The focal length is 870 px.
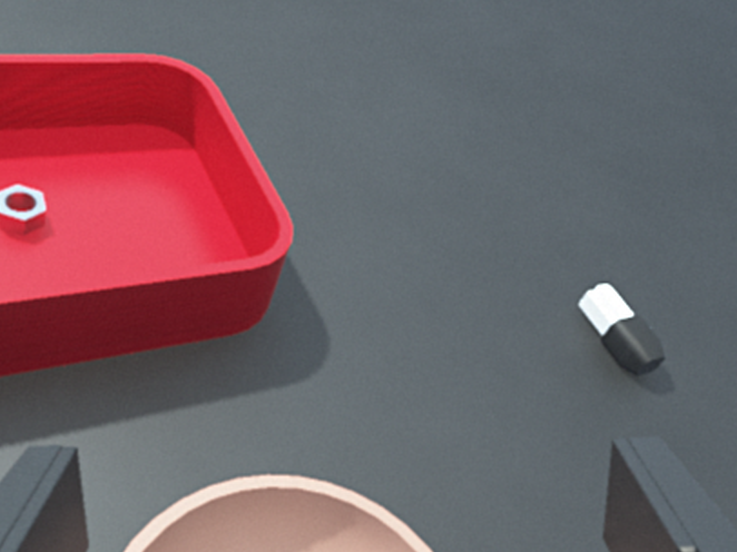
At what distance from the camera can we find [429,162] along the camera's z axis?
34.9 centimetres

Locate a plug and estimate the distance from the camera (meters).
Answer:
(623, 331), 0.295 meters

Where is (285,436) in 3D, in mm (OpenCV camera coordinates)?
(-23, 44, 238)

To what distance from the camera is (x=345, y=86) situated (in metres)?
0.37

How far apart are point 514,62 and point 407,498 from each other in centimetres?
26.1

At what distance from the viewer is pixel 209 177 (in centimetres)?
29.5

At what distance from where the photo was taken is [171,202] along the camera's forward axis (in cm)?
28.3

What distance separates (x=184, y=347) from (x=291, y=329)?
0.03 meters

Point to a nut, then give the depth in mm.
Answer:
[20,200], 259 mm

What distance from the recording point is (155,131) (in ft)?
1.00

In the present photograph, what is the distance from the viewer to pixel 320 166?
32.5cm

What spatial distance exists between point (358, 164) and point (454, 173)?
41mm

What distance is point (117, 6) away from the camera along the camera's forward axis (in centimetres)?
35.7

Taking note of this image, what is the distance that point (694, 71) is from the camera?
1.600ft

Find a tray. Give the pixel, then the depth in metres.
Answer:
[108,202], 0.274 metres

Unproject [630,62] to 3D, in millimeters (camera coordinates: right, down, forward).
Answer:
(141, -114, 471)
